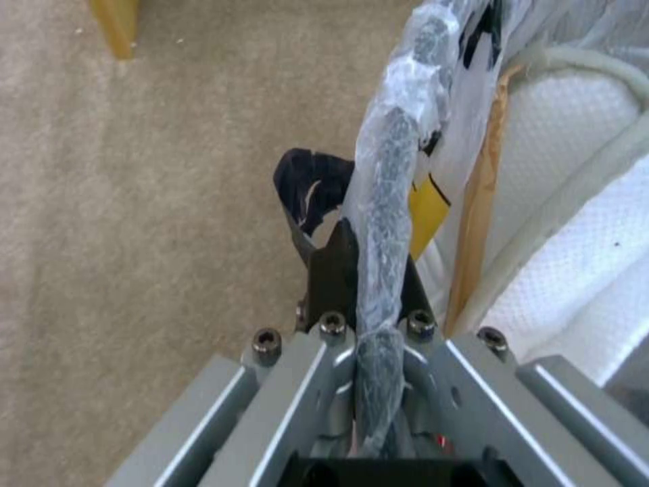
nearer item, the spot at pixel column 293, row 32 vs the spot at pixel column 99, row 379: The spot at pixel column 99, row 379.
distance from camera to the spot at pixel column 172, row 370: 0.39 m.
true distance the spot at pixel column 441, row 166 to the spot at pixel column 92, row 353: 0.42 m.
